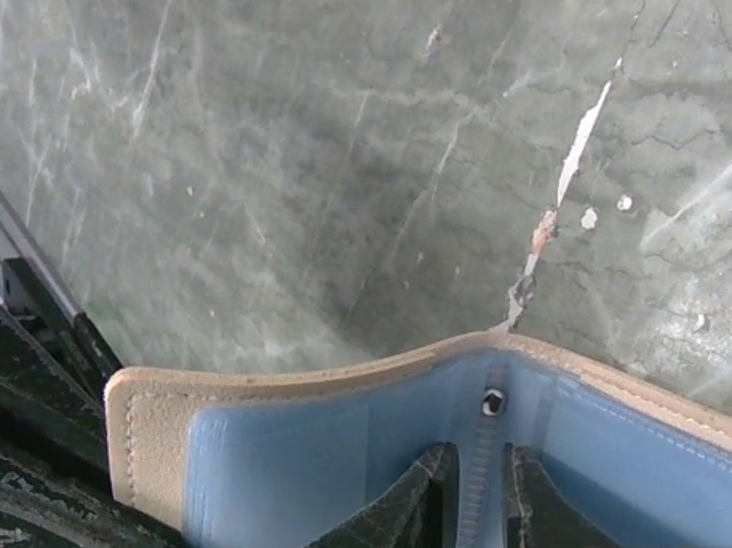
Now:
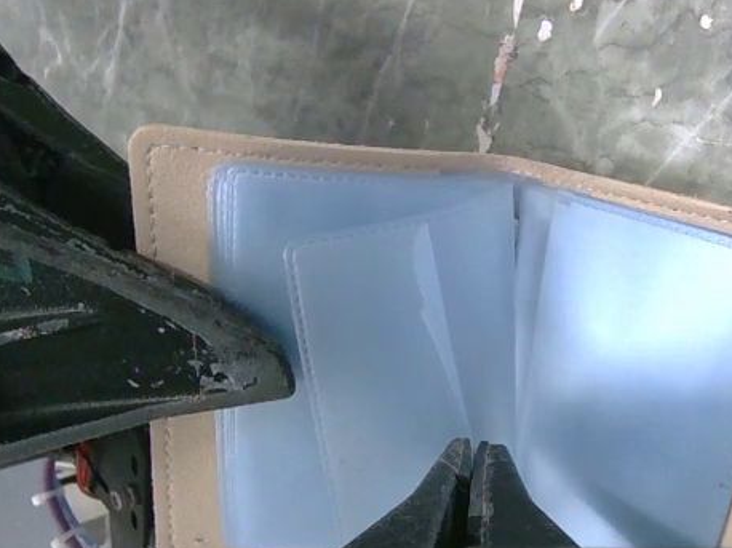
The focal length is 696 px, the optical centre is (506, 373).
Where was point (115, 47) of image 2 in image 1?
[145, 90]
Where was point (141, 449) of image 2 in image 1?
hidden
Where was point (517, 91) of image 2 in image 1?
[553, 269]
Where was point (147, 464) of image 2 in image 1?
hidden
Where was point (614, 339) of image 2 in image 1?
out of view
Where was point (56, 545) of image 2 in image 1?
hidden
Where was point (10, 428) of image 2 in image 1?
moved
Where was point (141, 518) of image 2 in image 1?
hidden
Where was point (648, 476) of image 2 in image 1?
out of view
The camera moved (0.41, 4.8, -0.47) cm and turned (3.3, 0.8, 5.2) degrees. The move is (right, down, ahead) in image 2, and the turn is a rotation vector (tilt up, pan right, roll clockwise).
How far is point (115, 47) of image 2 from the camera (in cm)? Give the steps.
In image 1: (145, 90)
Lens distortion: small
Without the rotation = (145, 90) rotated by (-3.3, -0.8, -5.2) degrees = (118, 167)
Shift in y = 167 - 47 = 120 px
Pixels from centre = 167 - 373 = -206 px
Depth = (focal length · move down - pixels from centre · move ahead) / shift = (696 · 4.8 - (-206) · (-0.47)) / 120 = (3340.8 - 96.82) / 120 = 3243.98 / 120 = 27.0 cm
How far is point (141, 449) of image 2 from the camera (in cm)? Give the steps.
In image 1: hidden, so can't triangulate
Depth by eye ≈ 30.9 cm
